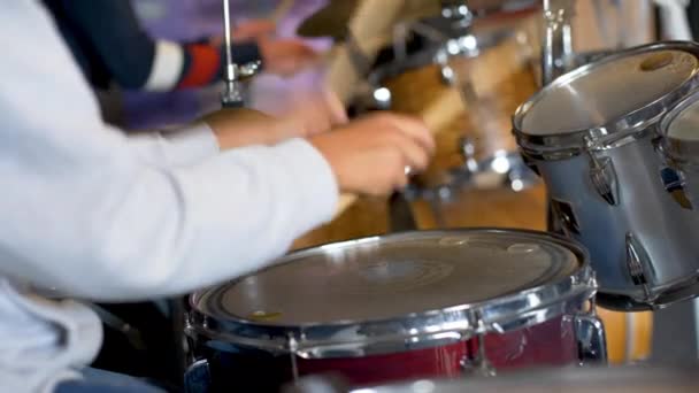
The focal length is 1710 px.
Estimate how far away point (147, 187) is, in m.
1.403
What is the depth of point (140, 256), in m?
1.386
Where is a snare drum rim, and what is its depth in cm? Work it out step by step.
Pixel: (406, 324)
Edge pixels: (189, 334), (596, 290)
Size in pixels = sqrt((596 - 189)^2 + (334 - 290)^2) = 409 px
True size ≈ 35.0 cm
Distance from the camera = focal length * true size / size in pixels = 1710 * 35.0 / 409 = 146.3 cm
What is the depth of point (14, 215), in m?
1.373
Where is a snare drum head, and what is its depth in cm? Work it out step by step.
Pixel: (391, 278)
Edge pixels: (194, 306), (574, 254)
Size in pixels = sqrt((574 - 194)^2 + (306 - 254)^2) = 384 px
True size ≈ 36.0 cm
Distance from the camera = focal length * true size / size in pixels = 1710 * 36.0 / 384 = 160.3 cm
